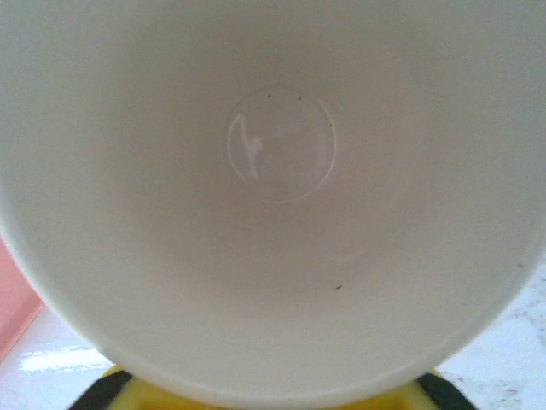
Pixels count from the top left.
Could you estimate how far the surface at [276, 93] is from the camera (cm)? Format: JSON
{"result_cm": 13.6}
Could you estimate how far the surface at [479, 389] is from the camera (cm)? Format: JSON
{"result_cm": 18.1}
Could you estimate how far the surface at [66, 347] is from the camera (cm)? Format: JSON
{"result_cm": 15.9}
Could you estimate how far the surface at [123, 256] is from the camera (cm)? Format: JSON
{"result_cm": 6.3}
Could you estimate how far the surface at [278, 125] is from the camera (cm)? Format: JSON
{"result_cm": 13.9}
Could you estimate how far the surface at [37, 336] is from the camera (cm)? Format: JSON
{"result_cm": 15.7}
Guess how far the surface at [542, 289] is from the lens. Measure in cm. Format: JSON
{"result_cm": 17.5}
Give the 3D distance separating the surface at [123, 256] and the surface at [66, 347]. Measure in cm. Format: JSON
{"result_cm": 13.3}
